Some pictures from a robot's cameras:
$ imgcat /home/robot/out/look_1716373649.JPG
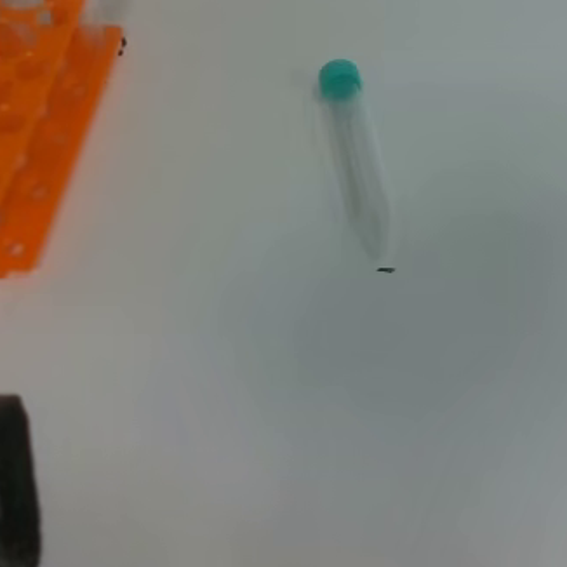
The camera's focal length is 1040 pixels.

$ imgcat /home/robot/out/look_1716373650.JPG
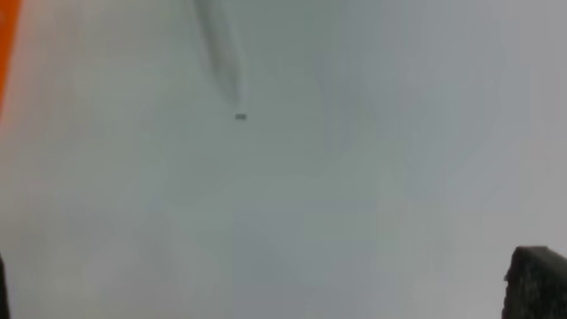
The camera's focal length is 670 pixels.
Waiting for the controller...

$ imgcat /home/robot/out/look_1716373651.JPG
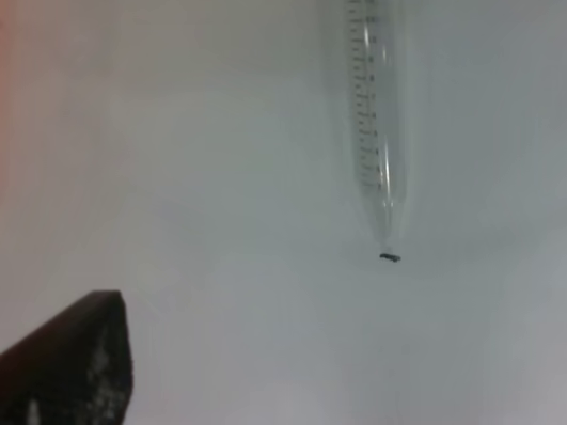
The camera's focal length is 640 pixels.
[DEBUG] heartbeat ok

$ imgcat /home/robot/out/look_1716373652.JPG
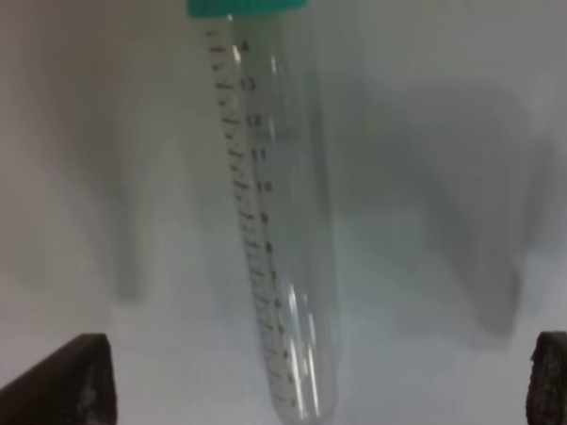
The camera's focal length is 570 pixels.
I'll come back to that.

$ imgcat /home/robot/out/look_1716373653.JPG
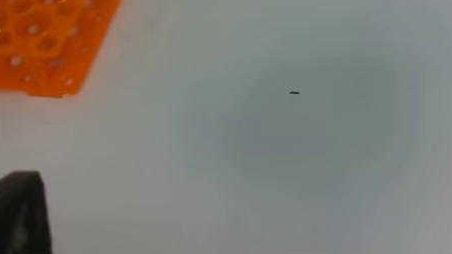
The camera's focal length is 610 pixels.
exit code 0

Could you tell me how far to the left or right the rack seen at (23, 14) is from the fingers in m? left 0.188m
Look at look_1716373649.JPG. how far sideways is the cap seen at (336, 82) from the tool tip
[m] left 0.026m
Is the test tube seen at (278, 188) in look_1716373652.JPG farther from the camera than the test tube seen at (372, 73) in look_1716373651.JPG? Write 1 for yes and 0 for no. 0
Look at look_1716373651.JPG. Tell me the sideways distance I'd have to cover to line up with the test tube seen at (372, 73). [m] right 0.008m
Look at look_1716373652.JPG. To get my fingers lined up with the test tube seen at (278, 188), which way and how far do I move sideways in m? left 0.009m
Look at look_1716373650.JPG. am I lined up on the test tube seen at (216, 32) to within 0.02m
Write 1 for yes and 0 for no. 0
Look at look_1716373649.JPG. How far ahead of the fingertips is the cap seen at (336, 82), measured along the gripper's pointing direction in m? 0.438m
